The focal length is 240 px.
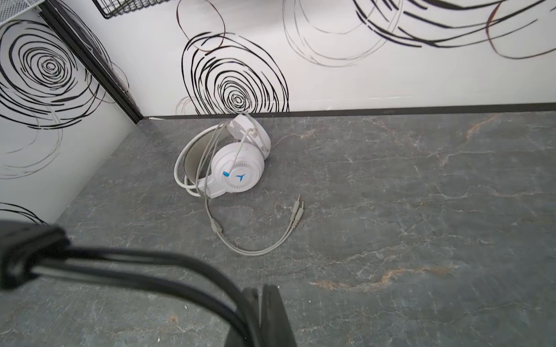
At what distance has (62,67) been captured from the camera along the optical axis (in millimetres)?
606

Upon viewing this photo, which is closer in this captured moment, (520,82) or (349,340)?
(349,340)

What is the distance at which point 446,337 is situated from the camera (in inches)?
10.85

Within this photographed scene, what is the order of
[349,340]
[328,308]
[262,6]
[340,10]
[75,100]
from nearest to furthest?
[349,340]
[328,308]
[340,10]
[262,6]
[75,100]

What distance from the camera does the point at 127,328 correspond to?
364 millimetres

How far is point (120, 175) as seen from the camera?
612 mm

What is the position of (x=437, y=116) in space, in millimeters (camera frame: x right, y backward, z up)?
(285, -446, 97)

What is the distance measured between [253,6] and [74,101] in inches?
23.47

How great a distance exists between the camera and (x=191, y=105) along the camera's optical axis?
2.319ft

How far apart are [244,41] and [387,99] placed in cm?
32.7

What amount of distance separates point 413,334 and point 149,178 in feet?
1.879

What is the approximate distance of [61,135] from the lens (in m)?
0.619

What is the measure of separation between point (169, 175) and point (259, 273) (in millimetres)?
333

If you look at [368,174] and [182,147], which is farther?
[182,147]

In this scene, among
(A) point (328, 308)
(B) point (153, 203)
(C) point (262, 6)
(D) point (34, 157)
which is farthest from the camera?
(D) point (34, 157)

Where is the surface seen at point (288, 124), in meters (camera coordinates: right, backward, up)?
(0.021, -0.545, 0.106)

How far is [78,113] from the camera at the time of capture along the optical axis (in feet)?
2.139

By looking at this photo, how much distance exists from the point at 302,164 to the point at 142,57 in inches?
21.54

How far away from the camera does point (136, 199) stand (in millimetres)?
536

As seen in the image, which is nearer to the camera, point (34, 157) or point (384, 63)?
point (384, 63)

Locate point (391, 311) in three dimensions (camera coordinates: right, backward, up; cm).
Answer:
(13.3, -29.9, -15.2)

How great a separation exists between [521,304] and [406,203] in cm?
14.3

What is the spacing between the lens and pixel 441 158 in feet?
1.307
